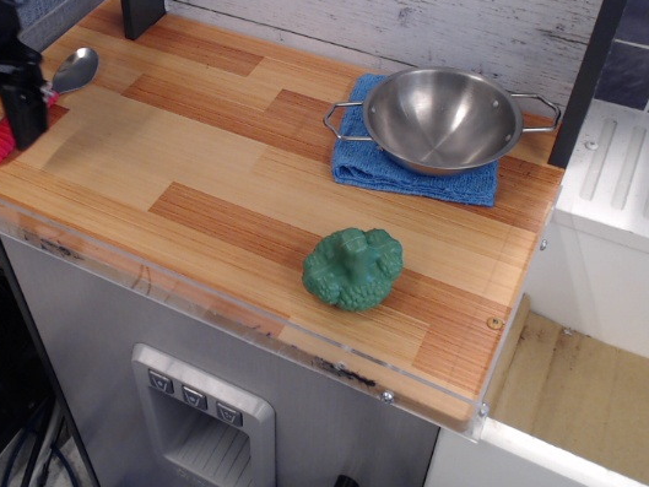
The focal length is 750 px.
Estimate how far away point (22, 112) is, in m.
0.462
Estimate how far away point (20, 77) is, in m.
0.456
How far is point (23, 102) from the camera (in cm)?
46.1
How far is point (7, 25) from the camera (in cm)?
47.2
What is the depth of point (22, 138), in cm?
47.7
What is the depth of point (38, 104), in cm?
48.6
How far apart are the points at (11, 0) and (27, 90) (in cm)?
6.0
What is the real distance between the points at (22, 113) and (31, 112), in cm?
2.0
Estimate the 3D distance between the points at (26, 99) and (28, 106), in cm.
0.5
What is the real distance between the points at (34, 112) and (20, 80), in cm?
3.5
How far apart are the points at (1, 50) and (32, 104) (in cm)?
3.7
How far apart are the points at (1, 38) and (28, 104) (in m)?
0.046
